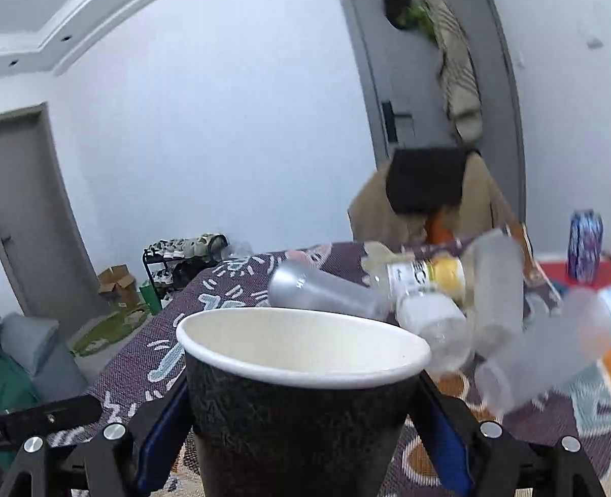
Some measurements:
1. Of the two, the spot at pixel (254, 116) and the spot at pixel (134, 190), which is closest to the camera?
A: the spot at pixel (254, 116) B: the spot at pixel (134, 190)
A
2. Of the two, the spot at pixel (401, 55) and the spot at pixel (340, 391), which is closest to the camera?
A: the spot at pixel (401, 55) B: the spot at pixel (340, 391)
B
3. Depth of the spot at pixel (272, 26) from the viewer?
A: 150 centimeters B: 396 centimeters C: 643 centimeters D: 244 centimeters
A
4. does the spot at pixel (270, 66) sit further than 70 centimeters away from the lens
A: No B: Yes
B
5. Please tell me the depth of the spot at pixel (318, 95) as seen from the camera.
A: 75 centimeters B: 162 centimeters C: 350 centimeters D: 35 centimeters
B
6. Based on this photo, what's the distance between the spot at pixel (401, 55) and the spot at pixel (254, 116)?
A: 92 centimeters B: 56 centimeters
A
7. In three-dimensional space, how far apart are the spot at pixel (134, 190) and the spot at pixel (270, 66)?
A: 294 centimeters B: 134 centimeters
B
